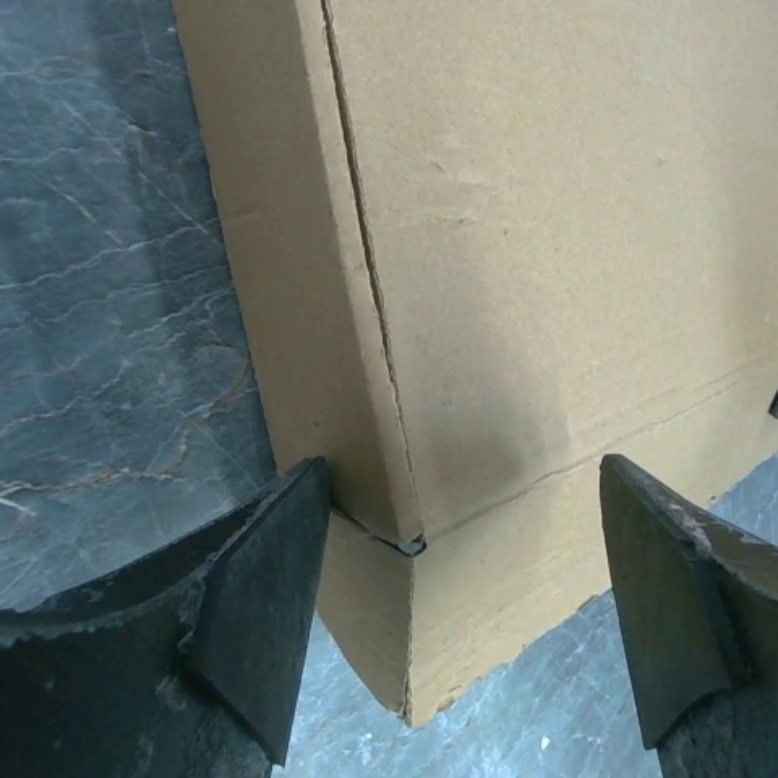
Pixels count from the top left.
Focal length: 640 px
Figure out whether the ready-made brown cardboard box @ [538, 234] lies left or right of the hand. Right.
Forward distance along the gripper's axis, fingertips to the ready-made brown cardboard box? 1.8 inches.
